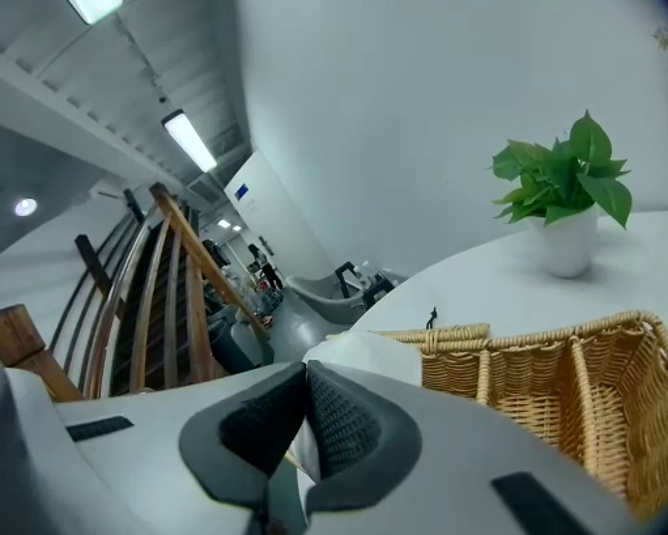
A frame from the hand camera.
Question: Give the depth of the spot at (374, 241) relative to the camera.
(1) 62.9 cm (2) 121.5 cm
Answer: 2

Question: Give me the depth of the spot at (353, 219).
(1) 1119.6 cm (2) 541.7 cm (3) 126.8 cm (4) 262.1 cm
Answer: 3

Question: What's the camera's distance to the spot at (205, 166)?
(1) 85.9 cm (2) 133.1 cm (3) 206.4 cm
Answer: 3

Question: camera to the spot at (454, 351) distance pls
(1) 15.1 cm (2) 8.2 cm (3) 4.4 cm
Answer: 1

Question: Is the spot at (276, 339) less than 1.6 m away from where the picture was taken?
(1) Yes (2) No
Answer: 2

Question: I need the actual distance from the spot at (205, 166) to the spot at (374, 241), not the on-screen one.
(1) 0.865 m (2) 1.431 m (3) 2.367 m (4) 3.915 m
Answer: 3

